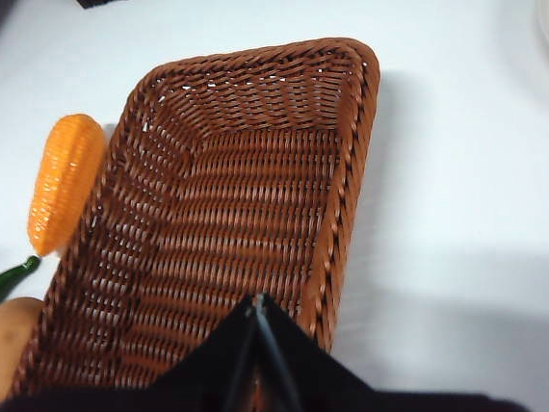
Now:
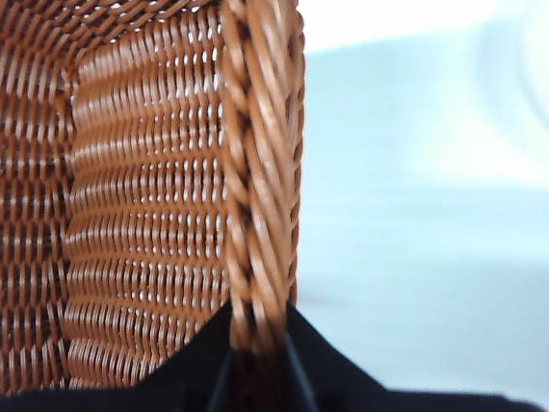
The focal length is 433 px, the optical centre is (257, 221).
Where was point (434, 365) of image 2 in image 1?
[455, 302]
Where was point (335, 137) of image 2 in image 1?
hidden
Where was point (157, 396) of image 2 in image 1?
on the gripper
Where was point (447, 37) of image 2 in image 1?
[461, 18]
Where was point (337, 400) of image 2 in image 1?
on the gripper
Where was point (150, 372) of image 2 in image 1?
on the gripper
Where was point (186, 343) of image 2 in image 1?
on the gripper
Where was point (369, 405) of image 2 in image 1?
on the gripper
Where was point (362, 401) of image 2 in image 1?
on the gripper
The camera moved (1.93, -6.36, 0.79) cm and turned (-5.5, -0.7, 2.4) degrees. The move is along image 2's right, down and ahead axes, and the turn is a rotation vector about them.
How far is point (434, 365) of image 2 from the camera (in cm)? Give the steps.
Match in image 1: (455, 302)
Lens distortion: small
With the camera's turn undone = (455, 302) rotated by (5.5, 0.7, -2.4) degrees = (461, 252)
Parallax in y = 252 - 365 = -113 px
Pixels from centre = 252 - 221 = 31 px
Depth = (focal length * move down - pixels from centre * move ahead) / parallax = (433 * (-6.36) - 31 * 0.79) / (-113) = (-2753.88 - 24.49) / (-113) = -2778.37 / (-113) = 24.6 cm
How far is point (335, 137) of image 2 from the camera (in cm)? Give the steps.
Match in image 1: hidden, so can't triangulate
Depth ~ 32.4 cm
